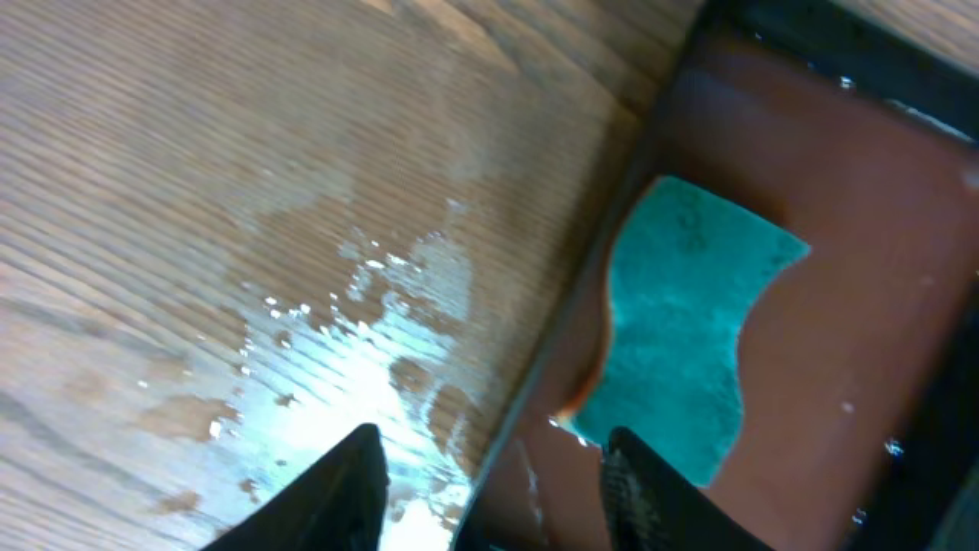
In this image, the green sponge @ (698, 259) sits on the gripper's right.
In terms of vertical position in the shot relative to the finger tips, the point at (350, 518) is further down.
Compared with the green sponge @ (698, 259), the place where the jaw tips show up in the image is lower.
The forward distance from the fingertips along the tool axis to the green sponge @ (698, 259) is 11.2 cm.
